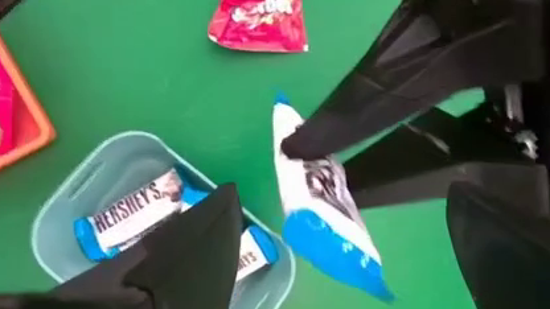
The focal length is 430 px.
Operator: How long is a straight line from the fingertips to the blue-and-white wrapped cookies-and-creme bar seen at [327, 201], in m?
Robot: 0.005 m.
